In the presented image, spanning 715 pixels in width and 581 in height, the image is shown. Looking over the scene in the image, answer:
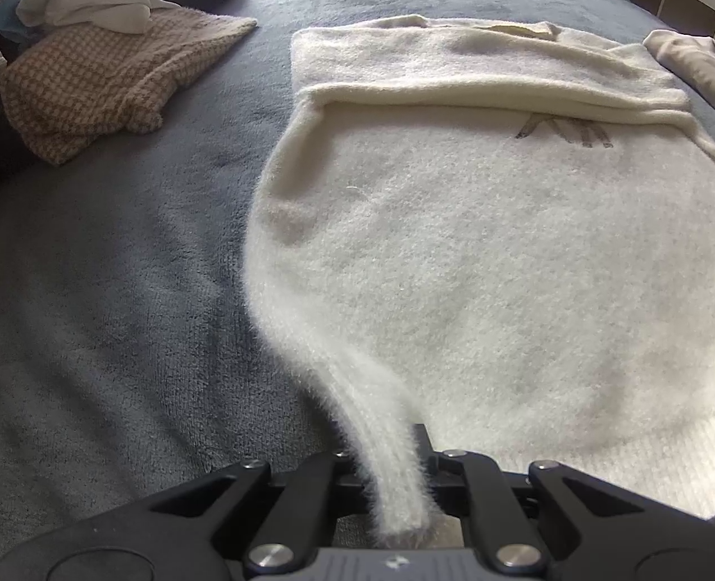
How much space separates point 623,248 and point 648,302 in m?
0.043

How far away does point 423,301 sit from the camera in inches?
9.26

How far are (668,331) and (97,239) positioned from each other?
0.423 meters

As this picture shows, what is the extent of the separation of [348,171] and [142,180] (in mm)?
189

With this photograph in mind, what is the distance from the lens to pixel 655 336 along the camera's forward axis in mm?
207

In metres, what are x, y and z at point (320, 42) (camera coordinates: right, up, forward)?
(-0.045, 0.268, 0.394)

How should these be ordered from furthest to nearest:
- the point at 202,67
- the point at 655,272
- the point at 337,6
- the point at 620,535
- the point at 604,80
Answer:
the point at 337,6 → the point at 202,67 → the point at 604,80 → the point at 655,272 → the point at 620,535

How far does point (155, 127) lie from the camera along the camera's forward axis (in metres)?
0.381

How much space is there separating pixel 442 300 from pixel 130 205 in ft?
0.875

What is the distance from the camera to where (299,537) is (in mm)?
64

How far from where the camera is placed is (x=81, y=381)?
0.744ft

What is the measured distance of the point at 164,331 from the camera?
24.0 centimetres

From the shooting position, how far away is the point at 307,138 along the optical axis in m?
0.310

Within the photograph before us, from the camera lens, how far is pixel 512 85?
31.4 cm

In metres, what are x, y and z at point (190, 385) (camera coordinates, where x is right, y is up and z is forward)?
(-0.095, -0.051, 0.218)

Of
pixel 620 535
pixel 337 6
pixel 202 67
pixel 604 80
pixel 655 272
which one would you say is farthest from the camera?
pixel 337 6

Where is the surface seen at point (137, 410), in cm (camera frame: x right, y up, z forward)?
(-13.0, -6.6, 21.3)

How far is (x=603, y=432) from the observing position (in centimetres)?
18.2

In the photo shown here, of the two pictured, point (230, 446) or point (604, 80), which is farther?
point (604, 80)

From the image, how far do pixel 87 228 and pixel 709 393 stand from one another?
0.480 m

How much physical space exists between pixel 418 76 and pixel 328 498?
35.6cm

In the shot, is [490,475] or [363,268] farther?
[363,268]

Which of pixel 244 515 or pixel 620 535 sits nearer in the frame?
pixel 620 535
